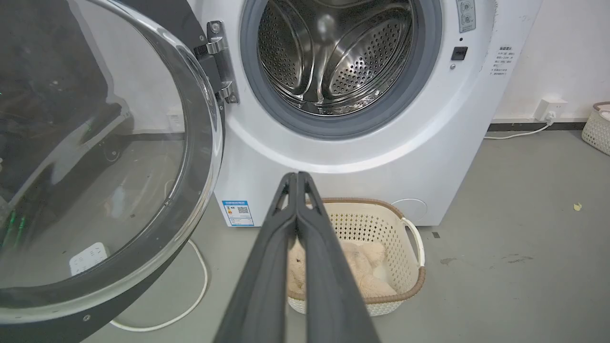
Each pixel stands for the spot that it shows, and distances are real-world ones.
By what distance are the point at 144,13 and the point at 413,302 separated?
0.709m

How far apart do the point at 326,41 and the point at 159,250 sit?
70.4 centimetres

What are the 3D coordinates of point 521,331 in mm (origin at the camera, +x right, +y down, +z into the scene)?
(468, 352, 463)

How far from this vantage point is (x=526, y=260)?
22.94 inches

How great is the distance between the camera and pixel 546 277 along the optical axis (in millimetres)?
543

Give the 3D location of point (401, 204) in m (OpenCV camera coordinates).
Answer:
(0.255, 0.099, 0.597)

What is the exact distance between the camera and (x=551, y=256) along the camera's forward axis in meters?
0.585

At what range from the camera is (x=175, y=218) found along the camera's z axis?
32.1cm

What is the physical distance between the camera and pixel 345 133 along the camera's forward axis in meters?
0.494

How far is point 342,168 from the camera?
1.768ft

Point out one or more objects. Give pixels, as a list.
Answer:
- door (95, 156)

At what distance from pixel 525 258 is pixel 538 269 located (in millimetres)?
34

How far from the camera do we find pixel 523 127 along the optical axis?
1025 mm

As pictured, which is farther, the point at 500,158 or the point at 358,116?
the point at 500,158

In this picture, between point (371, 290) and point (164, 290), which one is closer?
point (371, 290)

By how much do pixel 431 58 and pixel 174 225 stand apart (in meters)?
0.478

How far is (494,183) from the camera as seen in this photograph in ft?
2.653
